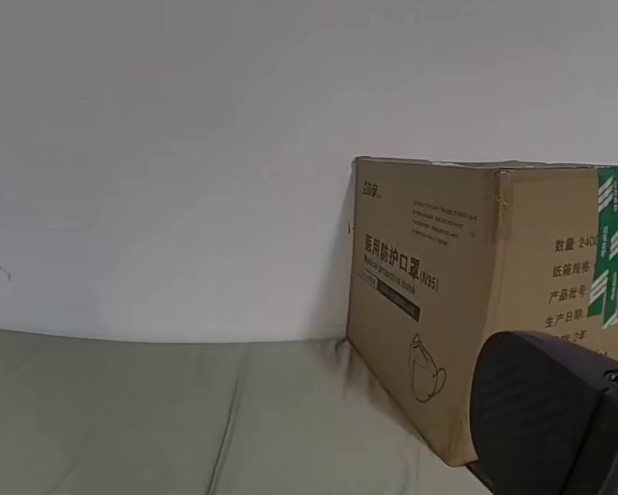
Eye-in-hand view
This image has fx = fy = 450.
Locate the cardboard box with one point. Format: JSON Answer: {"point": [517, 260]}
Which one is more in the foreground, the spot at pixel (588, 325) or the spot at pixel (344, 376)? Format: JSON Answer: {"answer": "spot at pixel (588, 325)"}
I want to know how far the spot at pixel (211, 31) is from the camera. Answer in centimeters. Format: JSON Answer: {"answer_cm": 102.9}
